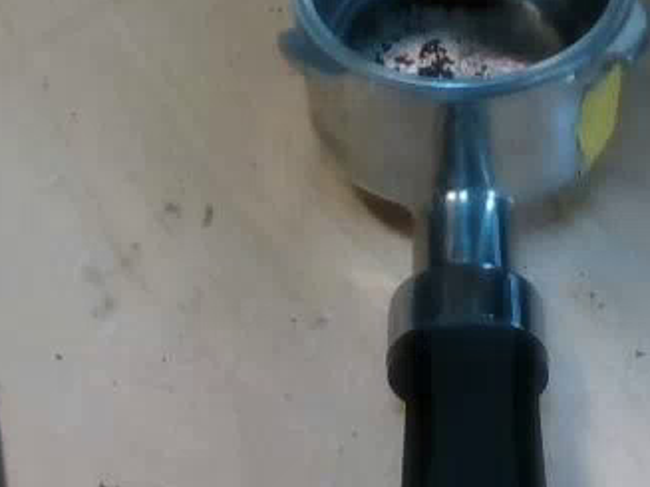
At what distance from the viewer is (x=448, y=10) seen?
0.774 feet

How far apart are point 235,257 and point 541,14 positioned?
0.244 feet

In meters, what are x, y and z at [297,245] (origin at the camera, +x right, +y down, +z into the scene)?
(-0.005, 0.000, 0.228)

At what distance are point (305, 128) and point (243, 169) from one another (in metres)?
0.016

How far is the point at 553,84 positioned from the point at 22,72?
0.388ft

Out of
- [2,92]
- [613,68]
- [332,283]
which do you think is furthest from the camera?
[2,92]

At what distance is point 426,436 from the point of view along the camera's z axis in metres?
0.178

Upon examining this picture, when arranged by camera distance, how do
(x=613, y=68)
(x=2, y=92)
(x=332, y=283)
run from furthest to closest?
(x=2, y=92)
(x=332, y=283)
(x=613, y=68)

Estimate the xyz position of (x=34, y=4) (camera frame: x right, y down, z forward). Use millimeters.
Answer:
(-63, -52, 267)

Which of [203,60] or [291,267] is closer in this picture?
[291,267]

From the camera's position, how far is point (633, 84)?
0.804 ft

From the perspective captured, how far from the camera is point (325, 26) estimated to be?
8.06 inches

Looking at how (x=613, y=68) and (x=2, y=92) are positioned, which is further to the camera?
(x=2, y=92)

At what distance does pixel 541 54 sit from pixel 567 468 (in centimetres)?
7.8

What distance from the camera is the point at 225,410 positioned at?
0.688ft

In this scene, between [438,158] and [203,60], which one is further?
[203,60]

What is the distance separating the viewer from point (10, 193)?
0.238 m

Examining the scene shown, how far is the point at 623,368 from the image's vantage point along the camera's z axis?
0.687ft

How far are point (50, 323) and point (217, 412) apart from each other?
0.036m

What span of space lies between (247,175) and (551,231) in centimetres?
6.0

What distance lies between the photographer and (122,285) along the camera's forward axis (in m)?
0.225

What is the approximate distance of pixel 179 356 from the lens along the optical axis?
0.216 m

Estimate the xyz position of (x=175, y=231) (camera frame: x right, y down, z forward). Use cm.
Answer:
(-2.8, -0.2, 23.1)
